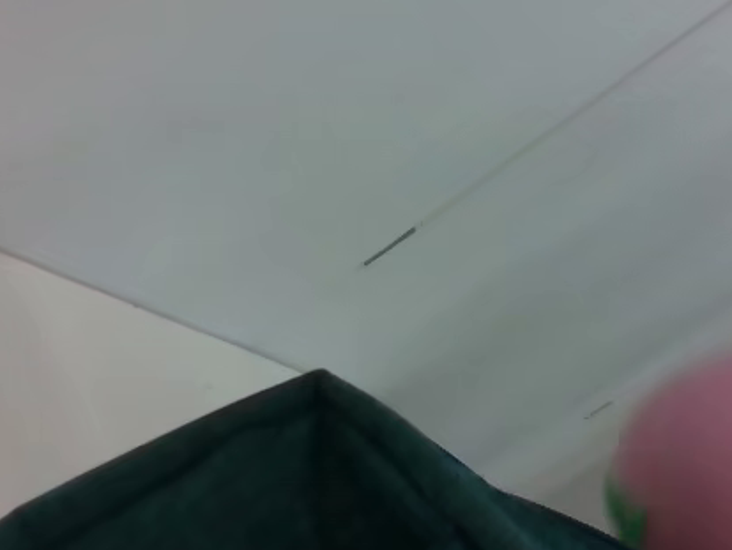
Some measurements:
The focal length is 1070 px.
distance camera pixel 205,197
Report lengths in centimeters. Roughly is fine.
57
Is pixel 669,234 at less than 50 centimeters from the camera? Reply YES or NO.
NO
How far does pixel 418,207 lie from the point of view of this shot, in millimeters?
685
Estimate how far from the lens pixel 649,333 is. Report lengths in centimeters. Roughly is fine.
117
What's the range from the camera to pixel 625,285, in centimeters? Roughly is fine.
100
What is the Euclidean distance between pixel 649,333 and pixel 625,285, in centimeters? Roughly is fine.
19
